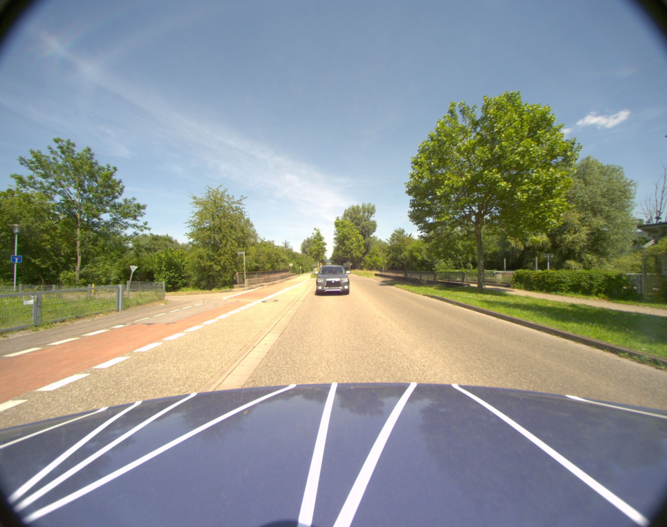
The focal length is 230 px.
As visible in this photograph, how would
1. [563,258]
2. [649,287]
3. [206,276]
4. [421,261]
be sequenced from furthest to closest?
[421,261] → [563,258] → [206,276] → [649,287]

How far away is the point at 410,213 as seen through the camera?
19.0 meters

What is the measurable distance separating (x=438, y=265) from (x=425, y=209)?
79.2 ft

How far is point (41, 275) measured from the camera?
2150 cm

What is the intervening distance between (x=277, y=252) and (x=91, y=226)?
18671mm

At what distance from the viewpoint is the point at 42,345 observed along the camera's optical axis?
575 centimetres

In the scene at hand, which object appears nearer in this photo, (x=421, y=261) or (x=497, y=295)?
(x=497, y=295)

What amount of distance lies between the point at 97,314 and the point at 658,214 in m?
52.9

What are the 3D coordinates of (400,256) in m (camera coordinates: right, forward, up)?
(20.39, 73.06, 2.87)

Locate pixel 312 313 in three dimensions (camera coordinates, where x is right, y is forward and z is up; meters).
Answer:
(-0.82, 8.41, -1.69)

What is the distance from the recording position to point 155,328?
275 inches

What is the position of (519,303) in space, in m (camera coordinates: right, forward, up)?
(9.84, 12.46, -1.97)

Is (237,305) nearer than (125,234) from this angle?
Yes

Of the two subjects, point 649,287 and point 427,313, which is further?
point 649,287

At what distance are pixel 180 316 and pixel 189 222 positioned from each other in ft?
56.6

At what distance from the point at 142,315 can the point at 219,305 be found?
9.16 feet

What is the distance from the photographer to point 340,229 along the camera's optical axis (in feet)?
215

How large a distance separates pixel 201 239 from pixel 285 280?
8.48 metres

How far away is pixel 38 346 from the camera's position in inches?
225

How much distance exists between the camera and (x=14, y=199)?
1946 cm

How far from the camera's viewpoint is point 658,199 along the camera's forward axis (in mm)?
28790

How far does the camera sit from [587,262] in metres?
25.3

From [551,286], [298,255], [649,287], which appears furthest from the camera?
[298,255]
